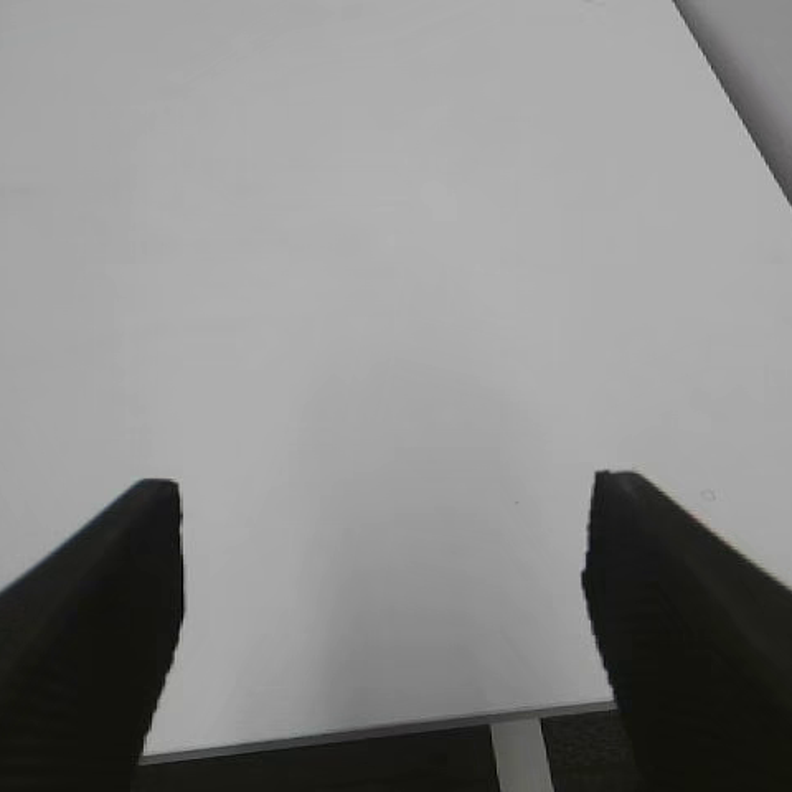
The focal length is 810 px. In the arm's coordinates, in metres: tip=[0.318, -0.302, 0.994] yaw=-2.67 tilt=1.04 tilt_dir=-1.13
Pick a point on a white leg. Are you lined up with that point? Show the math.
White leg: pixel (518, 751)
Going straight down, the gripper lands at: (347, 781)
Error right in the image ~ 0.072 m
Error up in the image ~ 0.014 m
Image right, in the arm's axes = (cos(yaw), sin(yaw)) = (cos(-2.67), sin(-2.67)) = (-0.891, -0.454)
Image up, in the arm's axes = (-sin(yaw), cos(yaw)) = (0.454, -0.891)
Move = error right * image right + error up * image up = 0.072 * (-0.891, -0.454) + 0.014 * (0.454, -0.891) = (-0.058, -0.045) m
New position = tip + move = (0.318, -0.302) + (-0.058, -0.045) = (0.260, -0.347) m
Distance to move = sqrt((-0.058)**2 + (-0.045)**2) = 0.073 m
Lined up (within 0.02 m)? 0.073 >= 0.02, so no
